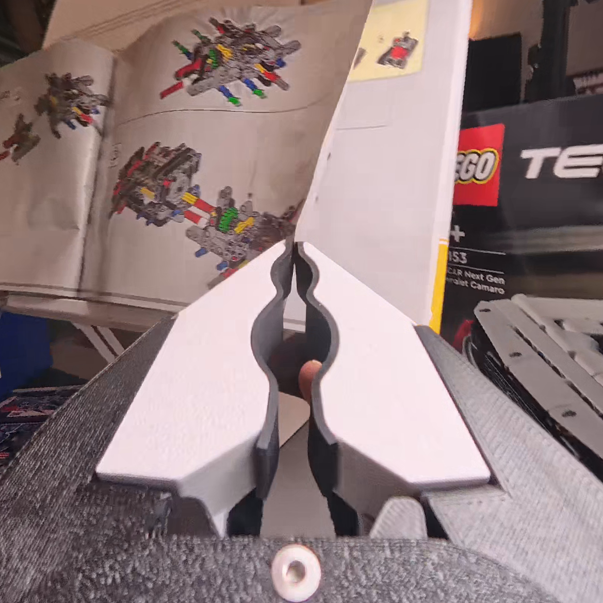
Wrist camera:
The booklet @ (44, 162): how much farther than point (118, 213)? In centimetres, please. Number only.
5.1
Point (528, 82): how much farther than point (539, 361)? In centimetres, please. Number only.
92.2
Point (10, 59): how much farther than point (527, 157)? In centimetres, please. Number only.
434.8
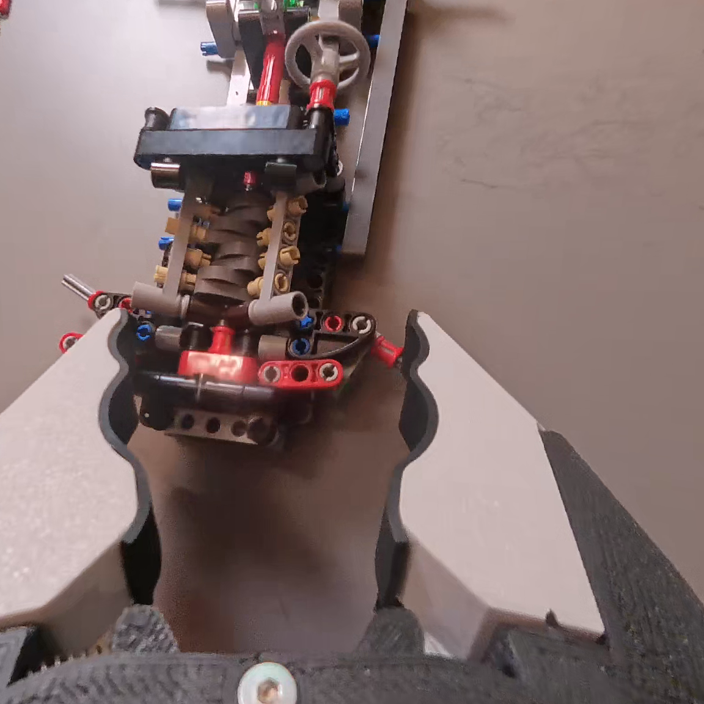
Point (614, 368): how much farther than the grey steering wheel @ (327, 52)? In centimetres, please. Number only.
2.4
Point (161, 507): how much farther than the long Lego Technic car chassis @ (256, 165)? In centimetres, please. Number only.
2.1
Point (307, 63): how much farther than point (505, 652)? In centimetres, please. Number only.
9.9
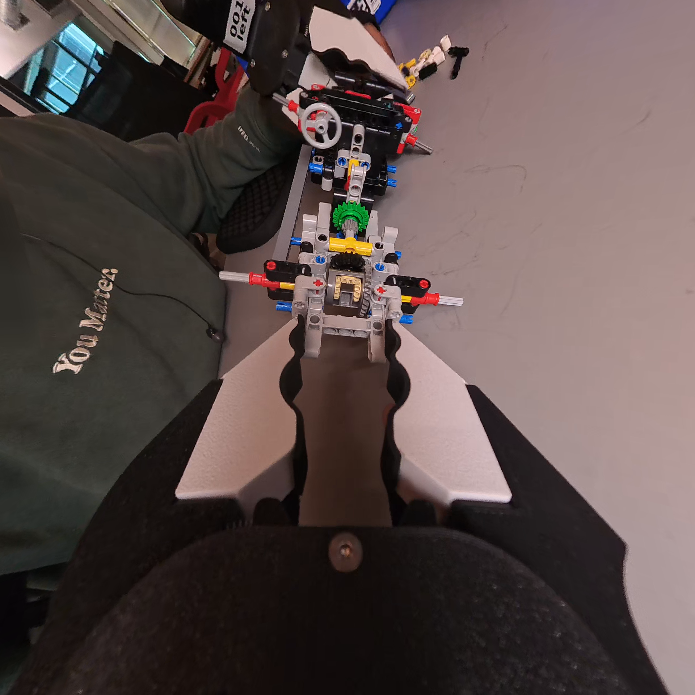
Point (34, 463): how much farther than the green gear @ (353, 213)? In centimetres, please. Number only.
5.6
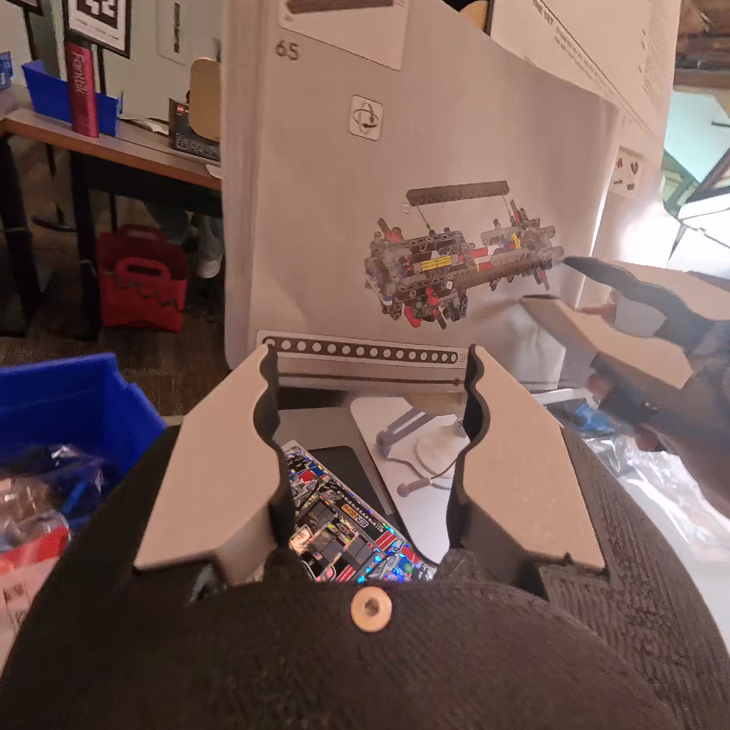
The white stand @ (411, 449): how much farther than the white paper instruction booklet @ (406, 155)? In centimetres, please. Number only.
22.6
